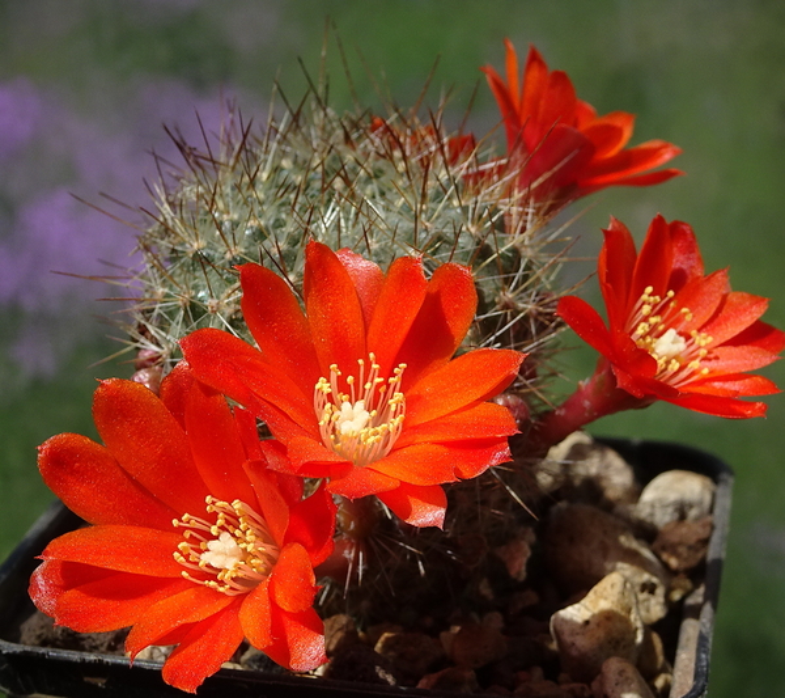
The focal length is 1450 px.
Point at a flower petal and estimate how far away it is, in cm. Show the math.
Pixel: (113, 601)
Opposite edges: (55, 616), (191, 582)
Size in the image = sqrt((191 - 55)^2 + (616 - 582)^2) = 140 px
Physical size: about 1.3 cm
Distance = focal length * physical size / size in the image = 1450 * 1.3 / 140 = 13.5 cm
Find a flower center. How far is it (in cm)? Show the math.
Pixel: (360, 411)
Opposite edges: (353, 462), (369, 354)
Size in the image = sqrt((369 - 353)^2 + (462 - 354)^2) = 109 px
Physical size: about 1.1 cm
Distance = focal length * physical size / size in the image = 1450 * 1.1 / 109 = 14.6 cm
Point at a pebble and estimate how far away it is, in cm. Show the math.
Pixel: (602, 555)
Opposite edges: (548, 523), (665, 593)
Size in the image = sqrt((665 - 548)^2 + (593 - 523)^2) = 136 px
Physical size: about 1.7 cm
Distance = focal length * physical size / size in the image = 1450 * 1.7 / 136 = 18.1 cm
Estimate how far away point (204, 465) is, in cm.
13.8
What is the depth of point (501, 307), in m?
0.159
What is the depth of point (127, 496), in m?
0.140
